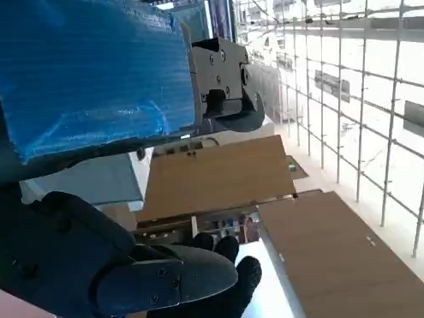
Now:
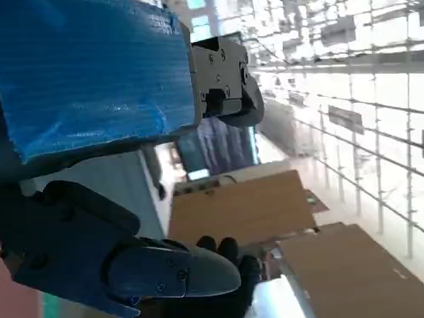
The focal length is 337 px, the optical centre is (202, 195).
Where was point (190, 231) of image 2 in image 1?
[169, 192]
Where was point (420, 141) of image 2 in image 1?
[402, 112]
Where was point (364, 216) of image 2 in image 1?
[342, 184]
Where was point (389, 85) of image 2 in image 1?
[378, 52]
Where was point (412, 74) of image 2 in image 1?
[402, 42]
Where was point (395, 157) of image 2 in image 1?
[377, 127]
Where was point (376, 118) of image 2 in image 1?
[362, 86]
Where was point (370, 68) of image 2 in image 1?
[361, 33]
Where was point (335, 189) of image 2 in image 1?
[316, 156]
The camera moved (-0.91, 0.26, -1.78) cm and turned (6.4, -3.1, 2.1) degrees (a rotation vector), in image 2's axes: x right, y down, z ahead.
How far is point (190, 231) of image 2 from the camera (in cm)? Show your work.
Match in image 1: (169, 192)
Lens distortion: small
Without the rotation = (169, 192) rotated by (-6.4, 3.1, -2.1) degrees = (188, 231)
Parallax in x = 188 - 190 = -2 px, too small to triangulate
Depth by eye: about 377.3 cm
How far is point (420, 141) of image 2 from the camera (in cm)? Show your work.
Match in image 1: (402, 112)
Lens distortion: small
Without the rotation = (402, 112) rotated by (-6.4, 3.1, -2.1) degrees = (420, 141)
Parallax in x = 420 - 420 = 0 px, too small to triangulate
Depth by eye: about 266.2 cm
